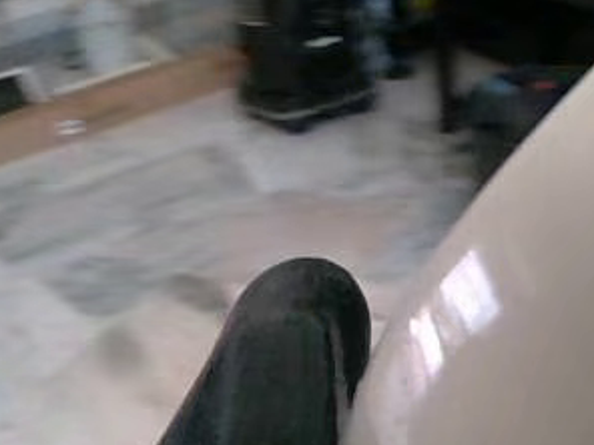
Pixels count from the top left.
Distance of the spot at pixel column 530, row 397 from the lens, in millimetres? around 70 mm
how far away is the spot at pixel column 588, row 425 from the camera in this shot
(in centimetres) around 6.6 cm
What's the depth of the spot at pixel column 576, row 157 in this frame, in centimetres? around 7.2 cm
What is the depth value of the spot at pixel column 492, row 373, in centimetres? around 7.3 cm
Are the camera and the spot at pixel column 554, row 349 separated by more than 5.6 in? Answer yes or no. no
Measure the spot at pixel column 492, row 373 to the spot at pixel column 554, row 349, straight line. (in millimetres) around 7 mm
